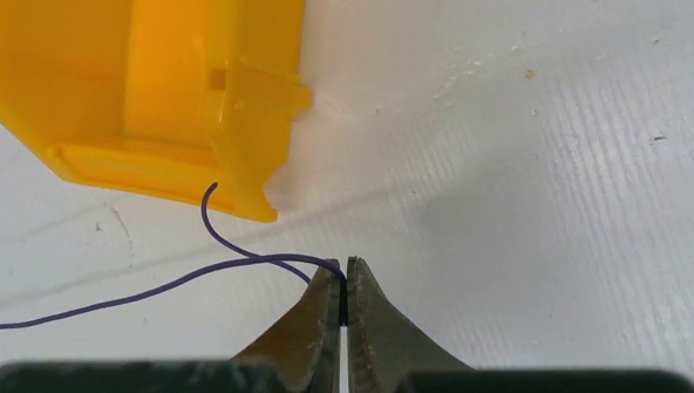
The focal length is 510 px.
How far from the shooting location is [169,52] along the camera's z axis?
26.7 centimetres

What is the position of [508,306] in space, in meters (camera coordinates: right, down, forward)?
(0.072, 0.049, 0.224)

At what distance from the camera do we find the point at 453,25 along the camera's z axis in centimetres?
22.3

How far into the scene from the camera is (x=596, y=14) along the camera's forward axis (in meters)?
0.205

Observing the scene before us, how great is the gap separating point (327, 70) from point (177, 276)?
138 millimetres

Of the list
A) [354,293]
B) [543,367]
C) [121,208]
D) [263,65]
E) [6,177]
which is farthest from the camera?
[6,177]

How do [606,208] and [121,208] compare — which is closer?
[606,208]

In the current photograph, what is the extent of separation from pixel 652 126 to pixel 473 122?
7.1cm

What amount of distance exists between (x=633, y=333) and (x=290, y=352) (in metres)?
0.185

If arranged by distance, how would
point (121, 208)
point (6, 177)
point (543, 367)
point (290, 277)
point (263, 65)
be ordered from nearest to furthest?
point (263, 65) < point (543, 367) < point (290, 277) < point (121, 208) < point (6, 177)

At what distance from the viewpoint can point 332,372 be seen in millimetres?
69

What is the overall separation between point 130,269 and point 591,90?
25.3cm

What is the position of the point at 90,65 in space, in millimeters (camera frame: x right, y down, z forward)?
(-125, -64, 247)

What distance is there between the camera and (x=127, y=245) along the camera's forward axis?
288mm

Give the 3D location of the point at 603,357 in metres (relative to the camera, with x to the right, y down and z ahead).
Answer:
(0.110, 0.069, 0.213)

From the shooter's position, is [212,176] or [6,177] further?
[6,177]

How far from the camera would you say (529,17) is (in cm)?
21.3

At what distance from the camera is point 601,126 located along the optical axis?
20.7 centimetres

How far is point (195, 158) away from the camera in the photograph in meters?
0.228

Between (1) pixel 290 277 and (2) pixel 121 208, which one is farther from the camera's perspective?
(2) pixel 121 208

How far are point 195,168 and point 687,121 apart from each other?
201mm

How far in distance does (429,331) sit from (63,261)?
0.727 ft

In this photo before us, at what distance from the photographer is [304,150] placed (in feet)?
0.818
